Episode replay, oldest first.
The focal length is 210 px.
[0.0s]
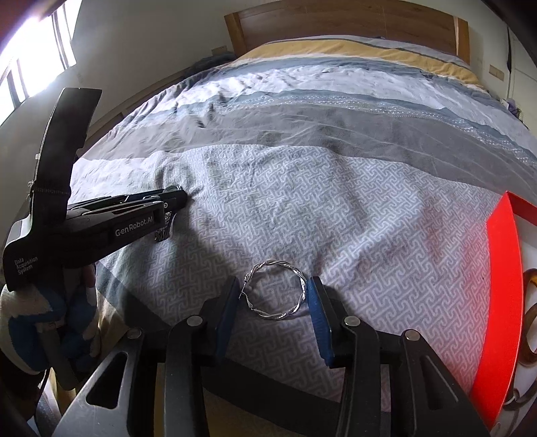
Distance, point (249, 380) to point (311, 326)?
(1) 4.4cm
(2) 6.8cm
1
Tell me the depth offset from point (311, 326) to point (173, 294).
2.4cm
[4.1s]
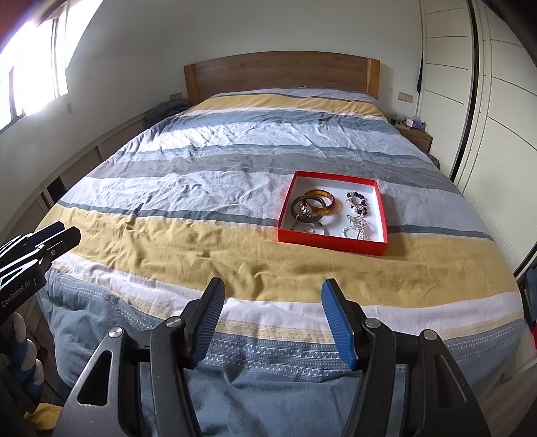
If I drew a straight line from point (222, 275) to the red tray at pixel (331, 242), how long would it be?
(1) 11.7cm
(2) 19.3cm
2
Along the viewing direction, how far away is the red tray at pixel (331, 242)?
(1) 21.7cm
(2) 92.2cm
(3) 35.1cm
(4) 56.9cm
3
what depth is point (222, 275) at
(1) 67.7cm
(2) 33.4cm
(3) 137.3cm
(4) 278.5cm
2
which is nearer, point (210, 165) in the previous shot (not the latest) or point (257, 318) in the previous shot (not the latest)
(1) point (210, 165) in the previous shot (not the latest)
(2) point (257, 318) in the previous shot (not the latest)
2
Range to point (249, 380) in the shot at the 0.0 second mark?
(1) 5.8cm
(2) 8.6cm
2
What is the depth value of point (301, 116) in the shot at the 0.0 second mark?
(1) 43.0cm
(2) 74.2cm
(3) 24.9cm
3
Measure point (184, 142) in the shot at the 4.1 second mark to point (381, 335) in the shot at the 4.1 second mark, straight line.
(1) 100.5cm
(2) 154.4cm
1
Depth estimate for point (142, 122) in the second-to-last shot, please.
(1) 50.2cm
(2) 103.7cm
1
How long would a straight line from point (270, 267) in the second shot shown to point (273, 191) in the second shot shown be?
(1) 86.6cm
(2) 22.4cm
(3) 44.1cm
2
